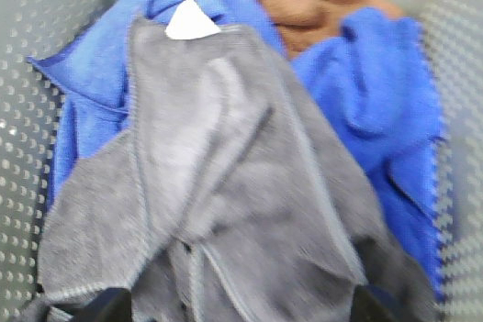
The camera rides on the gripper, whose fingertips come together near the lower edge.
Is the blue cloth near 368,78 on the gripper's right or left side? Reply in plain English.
With the gripper as reference, the blue cloth near 368,78 sits to the right.

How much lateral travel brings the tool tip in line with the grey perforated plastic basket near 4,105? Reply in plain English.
The side-to-side move that centers the gripper on the grey perforated plastic basket near 4,105 is 13.0 centimetres left.

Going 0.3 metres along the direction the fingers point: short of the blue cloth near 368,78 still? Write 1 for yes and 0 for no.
0

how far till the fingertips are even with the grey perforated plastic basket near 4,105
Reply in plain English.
For the fingertips to be even with the grey perforated plastic basket near 4,105, the arm must advance 15.9 centimetres.

